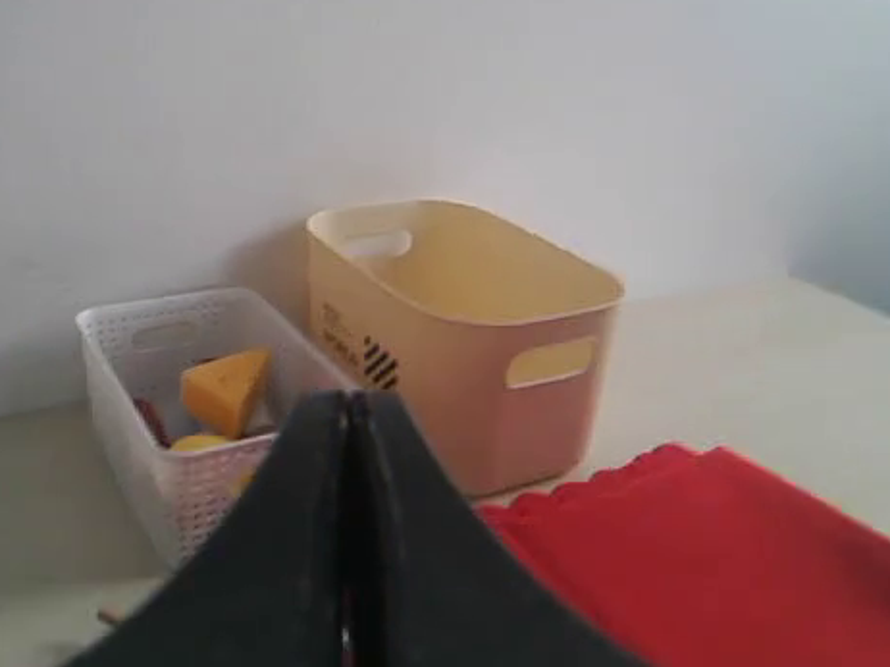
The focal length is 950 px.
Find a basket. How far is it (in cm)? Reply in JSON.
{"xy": [471, 280], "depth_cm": 84.8}
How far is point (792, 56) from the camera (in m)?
1.017
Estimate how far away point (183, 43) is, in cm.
70.0
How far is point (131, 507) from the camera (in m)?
0.633
